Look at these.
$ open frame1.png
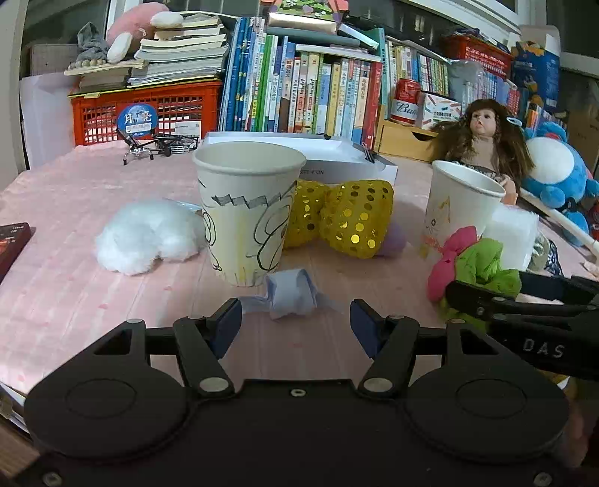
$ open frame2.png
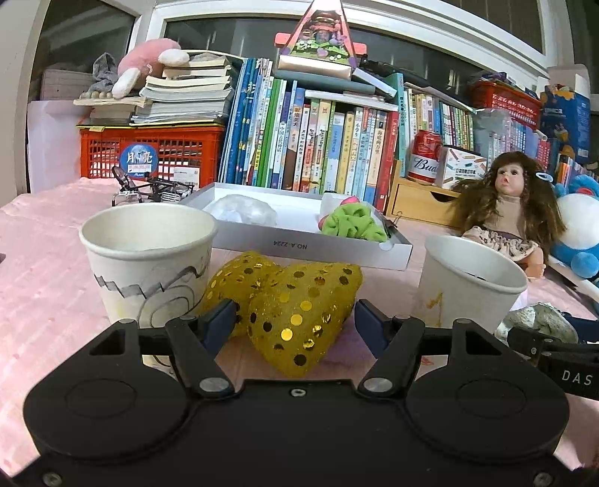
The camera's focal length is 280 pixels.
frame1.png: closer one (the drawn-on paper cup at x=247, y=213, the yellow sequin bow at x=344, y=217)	The drawn-on paper cup.
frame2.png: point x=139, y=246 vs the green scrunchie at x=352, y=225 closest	Point x=139, y=246.
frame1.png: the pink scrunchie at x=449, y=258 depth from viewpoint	0.188m.
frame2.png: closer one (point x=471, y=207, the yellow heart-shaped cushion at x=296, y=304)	The yellow heart-shaped cushion at x=296, y=304.
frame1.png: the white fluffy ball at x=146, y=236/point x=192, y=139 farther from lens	Point x=192, y=139.
